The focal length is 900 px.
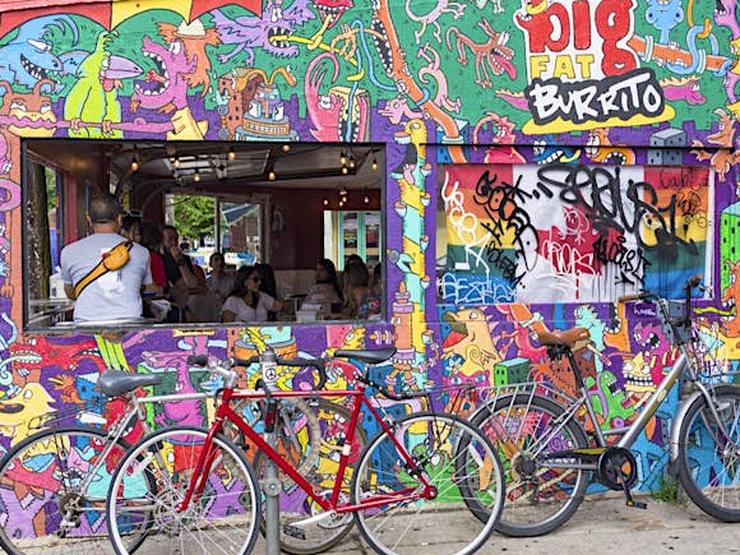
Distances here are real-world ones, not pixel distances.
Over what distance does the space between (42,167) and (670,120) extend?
4.45m

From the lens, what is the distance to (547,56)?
5.48 metres

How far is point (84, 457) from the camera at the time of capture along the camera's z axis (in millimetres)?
4964

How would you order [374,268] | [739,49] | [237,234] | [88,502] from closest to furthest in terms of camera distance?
[88,502]
[739,49]
[374,268]
[237,234]

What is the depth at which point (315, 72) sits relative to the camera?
5308mm

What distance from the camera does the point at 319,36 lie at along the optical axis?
5304mm

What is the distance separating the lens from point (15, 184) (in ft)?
16.6

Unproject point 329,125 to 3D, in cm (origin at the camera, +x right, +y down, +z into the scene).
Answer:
(-24, -90, 533)

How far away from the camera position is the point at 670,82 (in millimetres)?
5568

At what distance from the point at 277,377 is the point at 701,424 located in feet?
8.75

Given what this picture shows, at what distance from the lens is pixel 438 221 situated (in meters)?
5.49

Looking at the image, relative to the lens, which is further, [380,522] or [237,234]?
[237,234]

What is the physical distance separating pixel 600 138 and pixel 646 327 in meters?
1.22

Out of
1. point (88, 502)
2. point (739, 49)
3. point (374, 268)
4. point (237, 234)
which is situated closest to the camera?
point (88, 502)

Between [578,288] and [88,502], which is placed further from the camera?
[578,288]

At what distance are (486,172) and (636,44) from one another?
1.22 m

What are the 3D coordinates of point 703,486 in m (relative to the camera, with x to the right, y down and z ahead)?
(2.11, 1.33, 5.62)

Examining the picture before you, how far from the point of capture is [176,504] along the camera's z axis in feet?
14.7

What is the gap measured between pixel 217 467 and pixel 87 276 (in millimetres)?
1697

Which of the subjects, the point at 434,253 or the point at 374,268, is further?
the point at 374,268

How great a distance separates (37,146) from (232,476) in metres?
2.68

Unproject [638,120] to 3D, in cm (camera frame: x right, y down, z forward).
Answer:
(168, -98, 556)

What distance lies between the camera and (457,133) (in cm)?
541
